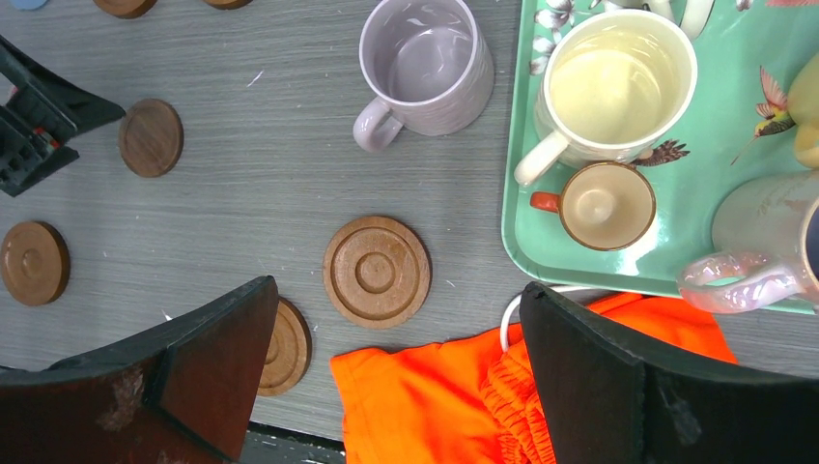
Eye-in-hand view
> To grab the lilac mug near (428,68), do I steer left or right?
Right
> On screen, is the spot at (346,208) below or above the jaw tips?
Above
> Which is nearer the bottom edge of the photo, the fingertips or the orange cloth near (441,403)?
The orange cloth near (441,403)
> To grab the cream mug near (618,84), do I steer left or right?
Right
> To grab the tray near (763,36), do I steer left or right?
Right
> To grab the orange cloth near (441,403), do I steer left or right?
Right
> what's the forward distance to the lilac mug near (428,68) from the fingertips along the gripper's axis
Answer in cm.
~29cm
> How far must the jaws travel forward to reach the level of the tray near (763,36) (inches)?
~9in
